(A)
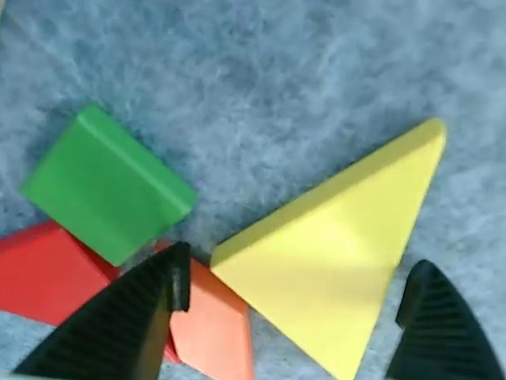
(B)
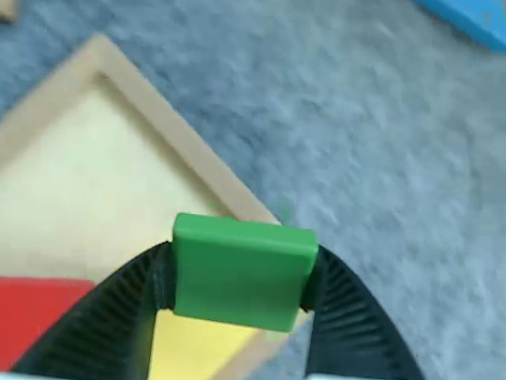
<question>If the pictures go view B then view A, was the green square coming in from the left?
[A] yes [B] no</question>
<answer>[B]</answer>
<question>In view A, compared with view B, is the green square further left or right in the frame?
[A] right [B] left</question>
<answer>[B]</answer>
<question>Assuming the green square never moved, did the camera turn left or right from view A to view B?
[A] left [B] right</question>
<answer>[A]</answer>
